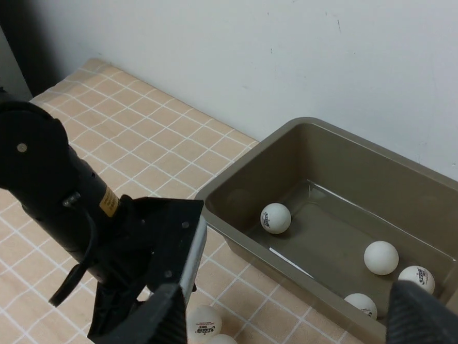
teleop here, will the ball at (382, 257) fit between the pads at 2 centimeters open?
No.

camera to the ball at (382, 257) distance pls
Roughly 54.2 centimeters.

